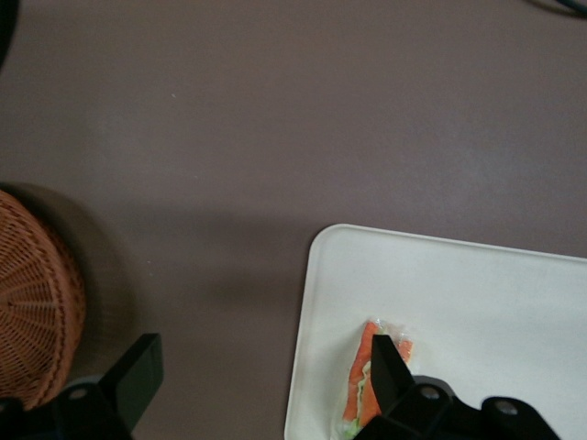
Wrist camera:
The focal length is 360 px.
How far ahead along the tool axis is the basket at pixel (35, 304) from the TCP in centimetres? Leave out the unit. 22.8
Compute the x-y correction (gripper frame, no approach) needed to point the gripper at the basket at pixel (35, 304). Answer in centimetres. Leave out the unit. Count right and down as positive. (-28.1, 7.7)
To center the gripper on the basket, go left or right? left
